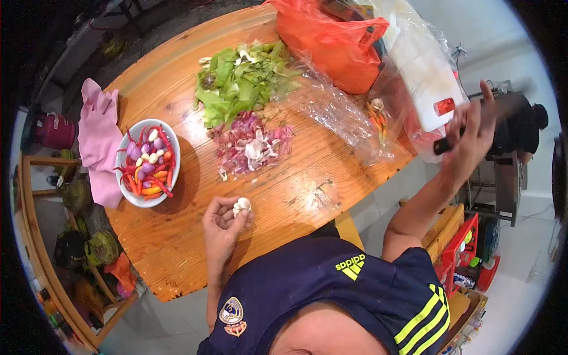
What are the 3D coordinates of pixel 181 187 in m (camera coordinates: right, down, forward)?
(-0.207, 0.017, 0.309)

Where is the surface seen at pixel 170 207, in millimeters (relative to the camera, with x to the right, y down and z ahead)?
(-233, 58, 304)

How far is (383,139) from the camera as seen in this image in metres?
0.379

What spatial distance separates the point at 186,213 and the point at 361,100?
18.06 inches

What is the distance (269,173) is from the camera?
346mm

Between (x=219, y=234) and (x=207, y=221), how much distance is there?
29 millimetres

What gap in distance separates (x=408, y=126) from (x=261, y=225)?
1.348 ft

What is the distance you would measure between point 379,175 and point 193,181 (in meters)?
0.404

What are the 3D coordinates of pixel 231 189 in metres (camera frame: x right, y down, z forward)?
(-0.106, 0.020, 0.330)

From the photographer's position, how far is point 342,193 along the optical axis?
0.372m

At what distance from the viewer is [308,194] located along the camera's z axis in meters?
0.360

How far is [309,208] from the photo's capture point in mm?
359

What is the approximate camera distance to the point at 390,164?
15.53 inches

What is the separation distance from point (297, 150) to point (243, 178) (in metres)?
0.117

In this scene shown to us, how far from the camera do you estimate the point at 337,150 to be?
0.371m

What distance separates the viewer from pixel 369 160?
38.2cm

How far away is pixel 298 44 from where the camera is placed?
296 mm

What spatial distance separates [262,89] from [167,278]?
0.446 meters
